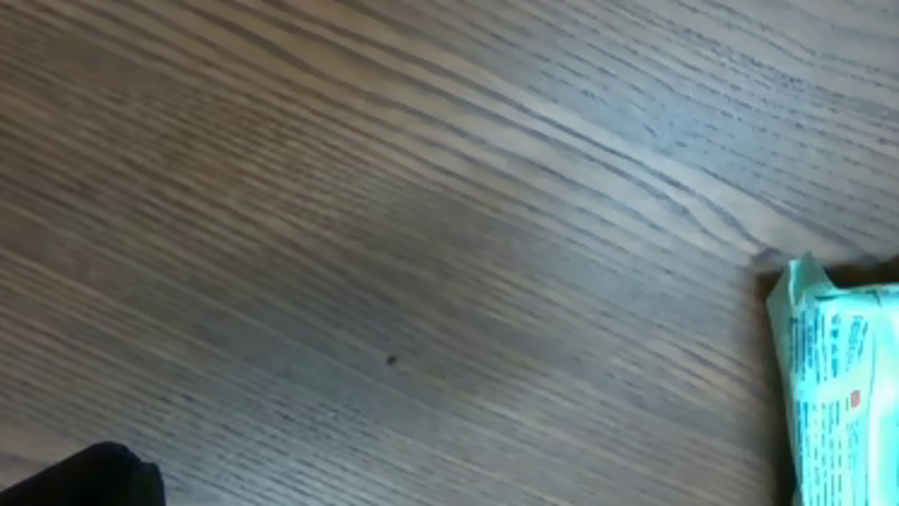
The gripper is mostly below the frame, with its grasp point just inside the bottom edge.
Input: In the approach direction, what's the distance between the fingertips and the teal packet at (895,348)? Answer in centimeters.
Output: Still 12.6 cm.
Input: side-to-side offset of the teal packet from fingertips
Answer in centimeters.
Output: Probably 11.3 cm to the right.
